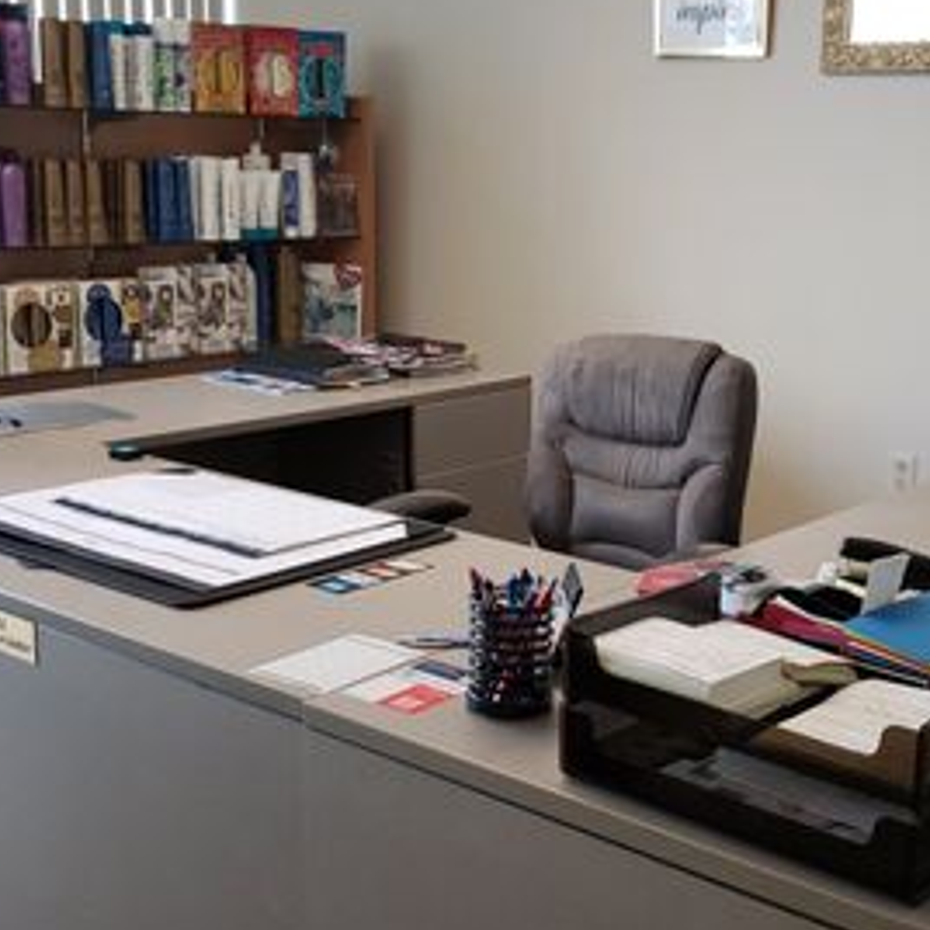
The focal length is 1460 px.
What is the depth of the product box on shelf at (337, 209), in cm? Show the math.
Endpoints: (337, 173), (337, 237)
Physical size: about 21.3 cm
Size in the image = 237 - 173 = 64 px
Depth = focal length * physical size / size in the image = 1460 * 21.3 / 64 = 485.9 cm
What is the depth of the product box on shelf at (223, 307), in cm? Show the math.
Endpoints: (225, 261), (227, 353)
Physical size: about 29.1 cm
Size in the image = sqrt((227 - 225)^2 + (353 - 261)^2) = 92 px
Depth = focal length * physical size / size in the image = 1460 * 29.1 / 92 = 461.8 cm
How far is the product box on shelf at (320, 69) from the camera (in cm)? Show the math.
Endpoints: (322, 30), (323, 118)
Physical size: about 28.0 cm
Size in the image = sqrt((323 - 322)^2 + (118 - 30)^2) = 88 px
Depth = focal length * physical size / size in the image = 1460 * 28.0 / 88 = 464.5 cm
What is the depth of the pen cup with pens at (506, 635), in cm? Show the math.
Endpoints: (516, 570), (513, 720)
Physical size: about 15.1 cm
Size in the image = sqrt((516 - 513)^2 + (720 - 570)^2) = 150 px
Depth = focal length * physical size / size in the image = 1460 * 15.1 / 150 = 147.0 cm
